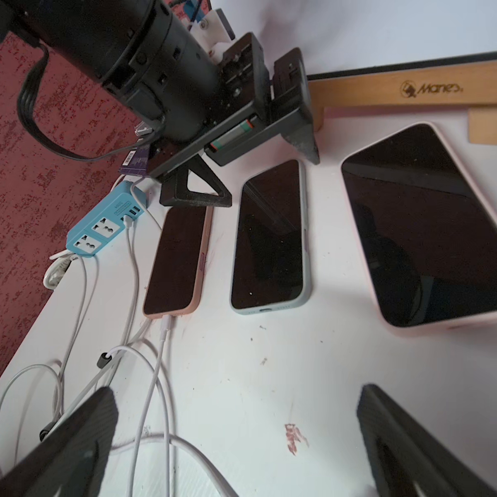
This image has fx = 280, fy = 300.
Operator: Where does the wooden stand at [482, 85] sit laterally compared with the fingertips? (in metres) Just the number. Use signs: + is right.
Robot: +0.135
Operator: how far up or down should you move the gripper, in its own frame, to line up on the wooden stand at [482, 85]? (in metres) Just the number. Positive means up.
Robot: +0.093
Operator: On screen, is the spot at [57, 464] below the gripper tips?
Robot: yep
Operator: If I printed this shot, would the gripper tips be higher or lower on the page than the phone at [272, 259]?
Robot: lower
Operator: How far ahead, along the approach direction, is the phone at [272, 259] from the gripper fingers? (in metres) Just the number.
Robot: 0.146
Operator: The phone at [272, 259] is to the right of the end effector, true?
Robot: yep
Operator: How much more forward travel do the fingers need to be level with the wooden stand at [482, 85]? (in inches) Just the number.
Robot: 4.4
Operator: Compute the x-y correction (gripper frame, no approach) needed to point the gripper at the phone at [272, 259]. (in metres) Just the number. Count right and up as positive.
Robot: +0.032, -0.029
